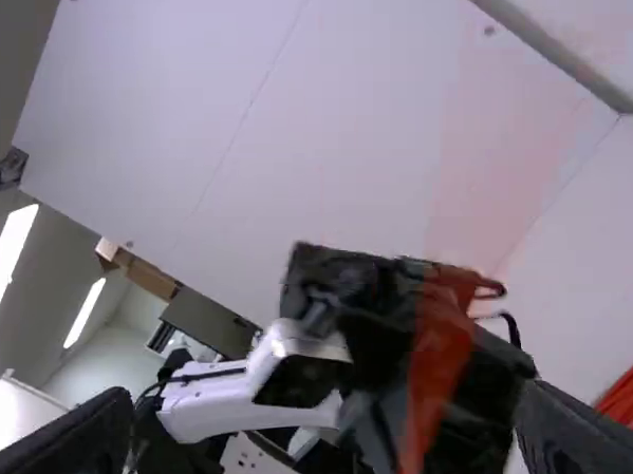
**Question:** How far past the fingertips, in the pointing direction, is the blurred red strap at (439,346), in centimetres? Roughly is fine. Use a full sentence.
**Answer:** Depth-wise, along the approach, the blurred red strap at (439,346) lies in front of the fingers by 9 centimeters.

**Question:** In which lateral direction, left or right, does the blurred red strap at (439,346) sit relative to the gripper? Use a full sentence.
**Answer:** With the gripper as reference, the blurred red strap at (439,346) sits to the right.

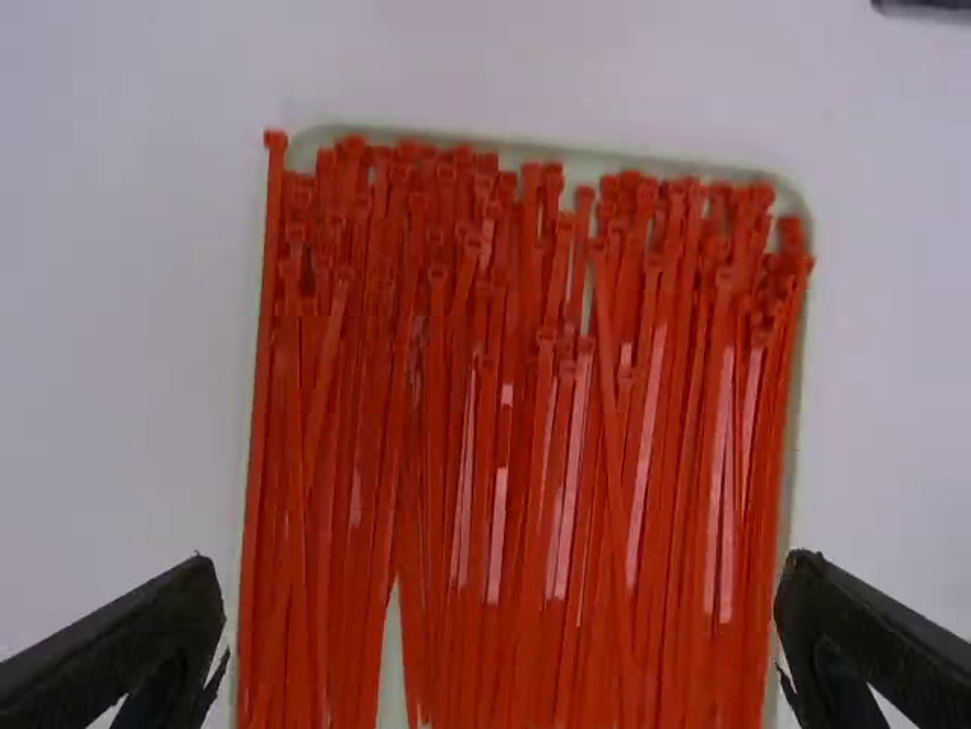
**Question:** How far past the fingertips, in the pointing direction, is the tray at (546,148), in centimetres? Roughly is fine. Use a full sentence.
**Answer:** Depth-wise, along the approach, the tray at (546,148) lies in front of the fingers by 23 centimeters.

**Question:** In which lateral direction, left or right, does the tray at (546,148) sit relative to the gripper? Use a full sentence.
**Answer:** With the gripper as reference, the tray at (546,148) sits to the right.

